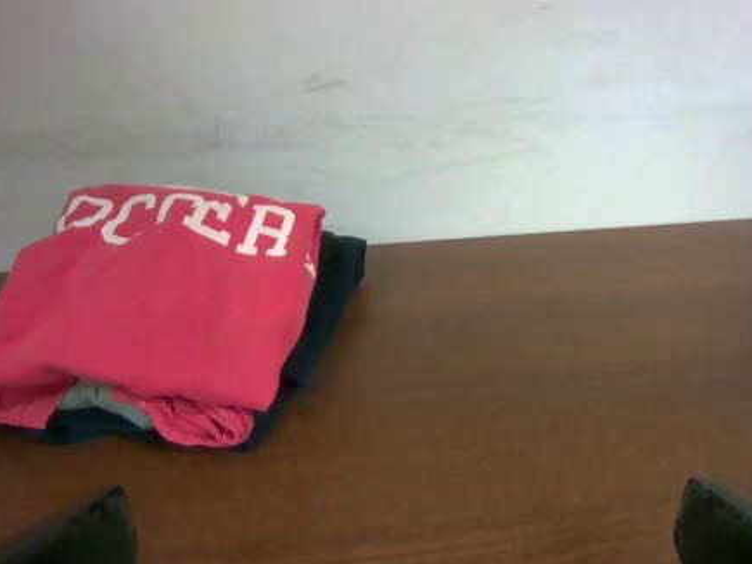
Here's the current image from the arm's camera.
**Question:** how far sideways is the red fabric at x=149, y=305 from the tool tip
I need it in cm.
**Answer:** 15.9 cm left

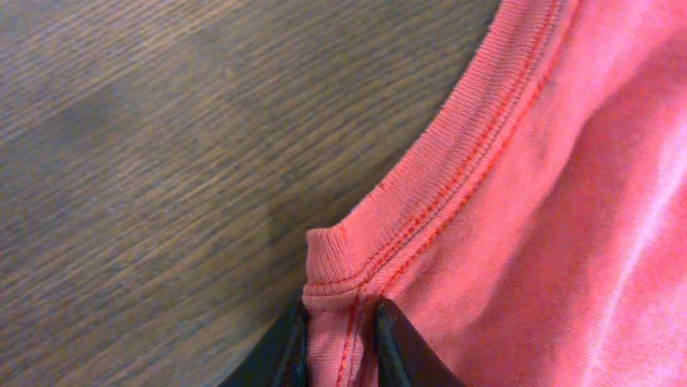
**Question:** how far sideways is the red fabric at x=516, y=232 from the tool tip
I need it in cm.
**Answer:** 5.1 cm right

